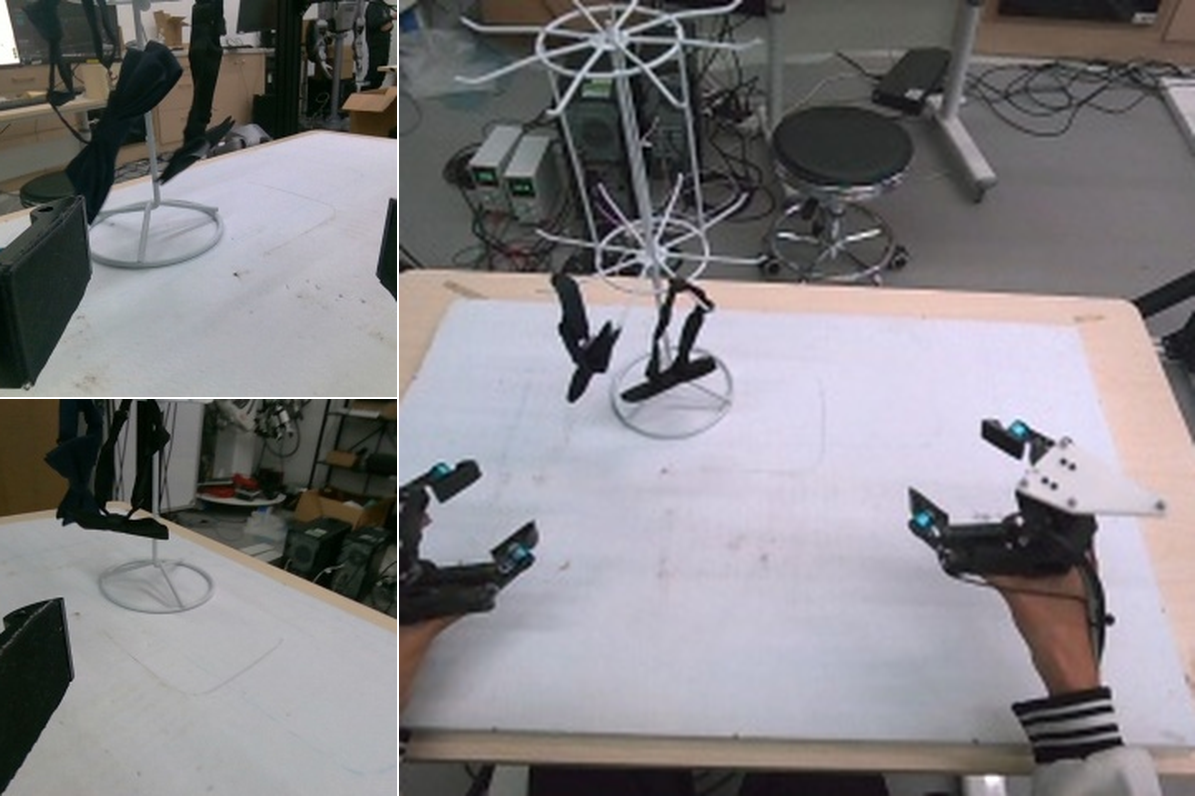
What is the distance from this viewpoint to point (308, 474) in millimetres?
3138

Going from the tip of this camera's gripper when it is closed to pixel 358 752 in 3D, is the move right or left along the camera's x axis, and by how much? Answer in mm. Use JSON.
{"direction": "right", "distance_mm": 103}

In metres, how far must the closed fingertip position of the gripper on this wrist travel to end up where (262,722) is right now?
0.18

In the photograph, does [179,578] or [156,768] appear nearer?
[156,768]

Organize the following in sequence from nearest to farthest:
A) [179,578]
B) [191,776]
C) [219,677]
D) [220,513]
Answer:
[191,776], [219,677], [179,578], [220,513]

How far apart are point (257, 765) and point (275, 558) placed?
5.442ft

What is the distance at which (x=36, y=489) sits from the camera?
1907 millimetres

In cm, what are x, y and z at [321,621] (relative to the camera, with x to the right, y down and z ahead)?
(13.8, 2.7, 40.1)

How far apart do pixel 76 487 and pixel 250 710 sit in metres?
0.27

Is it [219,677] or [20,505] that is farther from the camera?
[20,505]

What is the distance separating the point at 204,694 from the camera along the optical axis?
11.36 inches

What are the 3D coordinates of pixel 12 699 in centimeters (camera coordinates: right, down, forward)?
(-3.4, 1.8, 6.5)

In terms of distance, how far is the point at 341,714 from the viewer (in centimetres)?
28.2

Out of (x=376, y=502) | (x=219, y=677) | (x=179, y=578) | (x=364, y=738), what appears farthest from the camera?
(x=376, y=502)

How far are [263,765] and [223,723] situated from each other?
1.60 inches

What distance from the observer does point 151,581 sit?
17.59 inches

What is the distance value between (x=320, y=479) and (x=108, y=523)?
311.7 cm

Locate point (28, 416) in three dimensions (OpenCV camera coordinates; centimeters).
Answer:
(-82.7, -88.4, 174.3)

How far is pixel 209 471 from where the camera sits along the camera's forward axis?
2956 mm

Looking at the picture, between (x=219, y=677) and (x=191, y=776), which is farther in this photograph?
(x=219, y=677)

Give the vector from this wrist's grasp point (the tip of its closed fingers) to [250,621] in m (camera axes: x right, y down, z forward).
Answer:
(0.047, 0.020, 0.276)

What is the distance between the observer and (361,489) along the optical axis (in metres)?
2.92

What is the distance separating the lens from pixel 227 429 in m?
2.82

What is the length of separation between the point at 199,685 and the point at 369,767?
134 millimetres

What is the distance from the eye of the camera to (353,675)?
32.3 cm

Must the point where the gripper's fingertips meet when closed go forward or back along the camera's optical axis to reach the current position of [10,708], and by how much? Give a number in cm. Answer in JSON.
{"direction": "back", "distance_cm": 4.8}

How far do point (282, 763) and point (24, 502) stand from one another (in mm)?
2013
